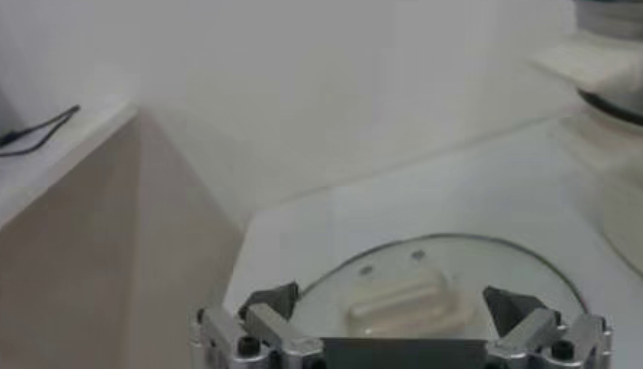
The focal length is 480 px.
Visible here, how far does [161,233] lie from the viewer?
0.753 metres

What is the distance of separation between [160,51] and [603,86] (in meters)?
0.527

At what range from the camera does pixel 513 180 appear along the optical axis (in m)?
0.541

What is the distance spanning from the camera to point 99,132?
0.559 metres

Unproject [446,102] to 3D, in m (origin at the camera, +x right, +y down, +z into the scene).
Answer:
(0.170, -0.112, 0.629)

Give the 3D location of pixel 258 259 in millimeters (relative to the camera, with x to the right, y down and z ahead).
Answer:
(-76, 92, 600)

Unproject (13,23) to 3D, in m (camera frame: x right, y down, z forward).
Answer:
(-0.371, -0.196, 0.615)

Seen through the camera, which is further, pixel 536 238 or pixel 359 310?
pixel 536 238

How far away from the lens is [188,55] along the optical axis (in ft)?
2.037

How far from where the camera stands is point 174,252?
76.9cm

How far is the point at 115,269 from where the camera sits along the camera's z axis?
2.584 ft

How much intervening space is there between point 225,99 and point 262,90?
0.052 m

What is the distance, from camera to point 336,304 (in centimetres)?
46.2

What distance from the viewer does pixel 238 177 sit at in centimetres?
70.1

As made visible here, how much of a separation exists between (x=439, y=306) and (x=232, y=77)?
40.9 cm

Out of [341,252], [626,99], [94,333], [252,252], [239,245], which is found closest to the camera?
[626,99]

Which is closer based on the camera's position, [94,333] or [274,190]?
[274,190]

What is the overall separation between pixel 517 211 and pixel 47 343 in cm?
81.0

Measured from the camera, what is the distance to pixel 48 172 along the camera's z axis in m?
0.478

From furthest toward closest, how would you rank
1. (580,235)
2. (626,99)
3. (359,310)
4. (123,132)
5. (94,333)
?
(94,333) → (123,132) → (580,235) → (359,310) → (626,99)

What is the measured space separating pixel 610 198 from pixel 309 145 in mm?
401

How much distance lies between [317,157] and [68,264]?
0.433m
